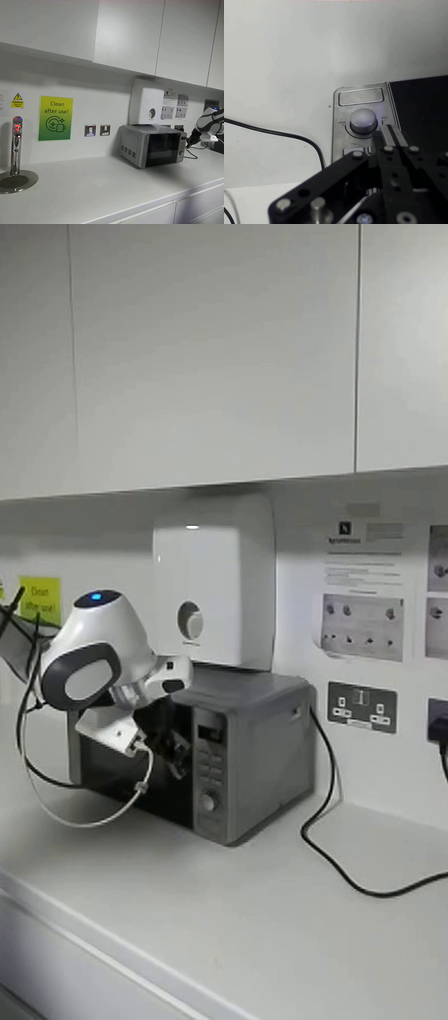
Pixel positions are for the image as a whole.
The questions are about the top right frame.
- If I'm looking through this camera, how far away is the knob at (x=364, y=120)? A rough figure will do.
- around 25 cm
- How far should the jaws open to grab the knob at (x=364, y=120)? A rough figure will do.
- around 3 cm
